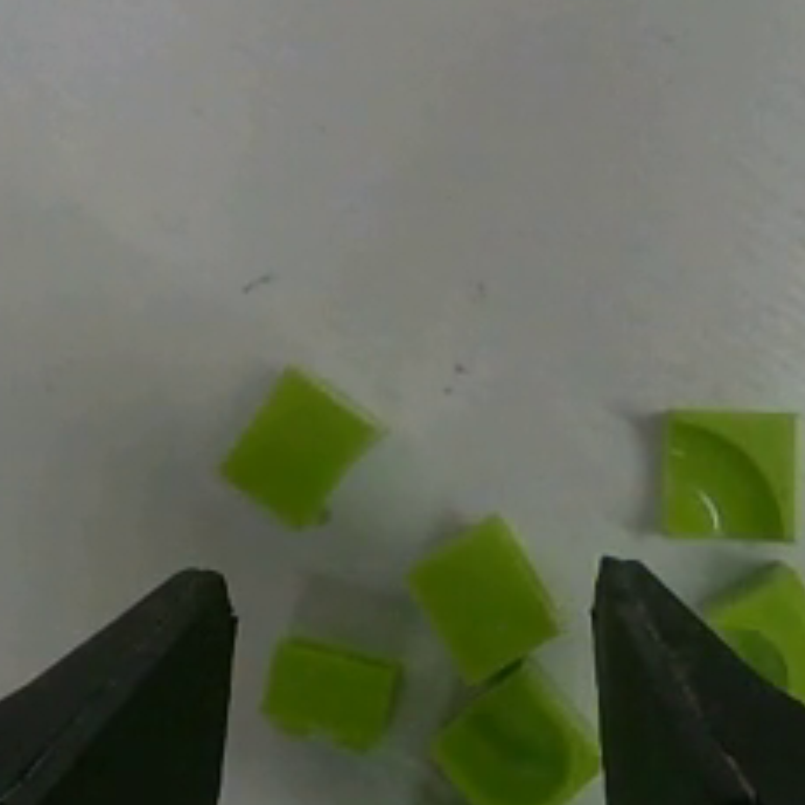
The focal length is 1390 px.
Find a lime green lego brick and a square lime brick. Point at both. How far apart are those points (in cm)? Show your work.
Lime green lego brick: pixel (477, 589), depth ≈ 17.3 cm
Square lime brick: pixel (516, 754), depth ≈ 17.1 cm
Difference in the image plane ≈ 2.1 cm
Depth difference = 17.3 - 17.1 = 0.2 cm
Distance = √(difference in the image plane² + depth difference²) = √(2.1² + 0.2²) = 2.1 cm
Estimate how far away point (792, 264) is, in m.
0.177
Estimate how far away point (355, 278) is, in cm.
18.2
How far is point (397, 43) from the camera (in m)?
0.182
